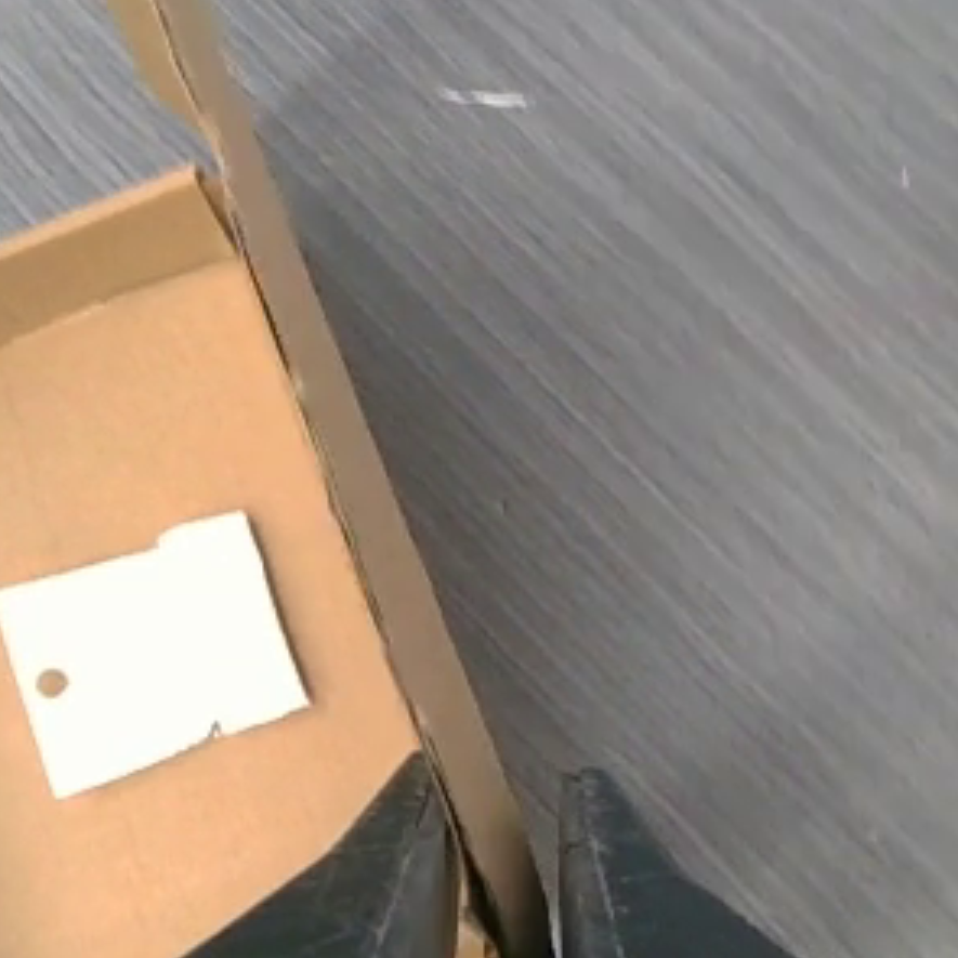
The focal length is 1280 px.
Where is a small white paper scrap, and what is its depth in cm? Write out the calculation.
Position in the image: (144, 657)
Endpoints: (20, 698), (275, 611)
Size in pixels = √((275 - 20)² + (698 - 611)²) = 269 px
Actual size ≈ 6.8 cm
Distance from the camera = focal length · actual size / size in pixels = 1280 · 6.8 / 269 = 32.4 cm
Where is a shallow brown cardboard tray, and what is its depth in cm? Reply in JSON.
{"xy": [115, 375], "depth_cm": 33.2}
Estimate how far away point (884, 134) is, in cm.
32.8
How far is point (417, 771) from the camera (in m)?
0.138
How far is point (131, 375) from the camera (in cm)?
33.1
